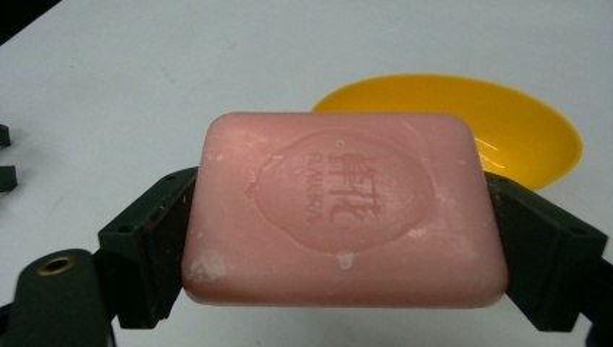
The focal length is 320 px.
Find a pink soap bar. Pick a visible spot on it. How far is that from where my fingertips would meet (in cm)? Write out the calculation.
Where the fingertips would meet: pixel (330, 191), depth ≈ 11.2 cm
Pink soap bar: pixel (341, 220), depth ≈ 7.2 cm
Ahead = object depth - fingertip depth = 7.2 - 11.2 = -4.0 cm
Right of the fingertips ≈ -0.1 cm
Down from the fingertips ≈ 0.4 cm
Straight-line distance = √(ahead² + right² + down²) = √((-4.0)² + (-0.1)² + 0.4²) = 4.0 cm
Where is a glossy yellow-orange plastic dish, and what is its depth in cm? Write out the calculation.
Location: (526, 138)
Opposite edges: (361, 81), (577, 158)
Span in pixels = √((577 - 361)² + (158 - 81)²) = 229 px
True span ≈ 10.9 cm
Distance = focal length × true span / span in pixels = 320 × 10.9 / 229 = 15.2 cm
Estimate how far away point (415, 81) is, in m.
0.179
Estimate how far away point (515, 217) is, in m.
0.073
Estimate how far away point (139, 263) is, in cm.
6.3
